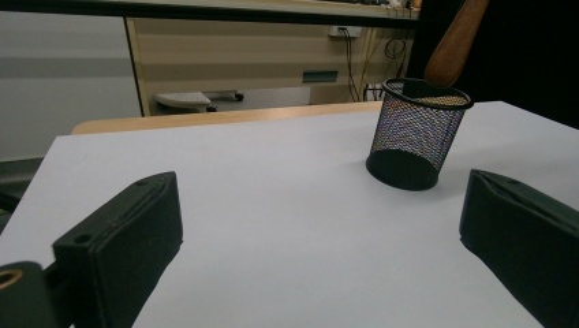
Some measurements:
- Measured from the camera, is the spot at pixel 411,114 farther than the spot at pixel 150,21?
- No.
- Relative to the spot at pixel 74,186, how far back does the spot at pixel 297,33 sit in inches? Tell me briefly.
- The gap is 46.4in.
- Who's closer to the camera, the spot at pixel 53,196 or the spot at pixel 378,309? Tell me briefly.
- the spot at pixel 378,309
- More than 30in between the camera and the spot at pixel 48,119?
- Yes.
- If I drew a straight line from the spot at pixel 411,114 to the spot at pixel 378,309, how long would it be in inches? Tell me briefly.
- It's about 6.9in.
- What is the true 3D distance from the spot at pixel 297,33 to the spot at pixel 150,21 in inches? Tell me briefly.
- Roughly 25.8in.
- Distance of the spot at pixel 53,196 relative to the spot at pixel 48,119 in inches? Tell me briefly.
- I get 48.4in.
